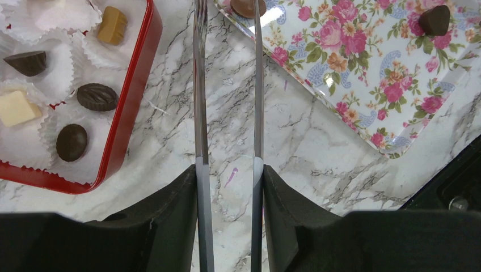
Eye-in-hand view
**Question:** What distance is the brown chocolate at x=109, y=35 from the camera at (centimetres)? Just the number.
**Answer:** 22.2

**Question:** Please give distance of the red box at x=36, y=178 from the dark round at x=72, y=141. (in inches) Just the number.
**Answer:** 1.6

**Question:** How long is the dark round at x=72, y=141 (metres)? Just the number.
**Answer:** 0.035

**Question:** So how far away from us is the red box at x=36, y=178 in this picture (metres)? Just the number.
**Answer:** 0.205

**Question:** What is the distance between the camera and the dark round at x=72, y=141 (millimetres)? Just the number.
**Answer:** 230

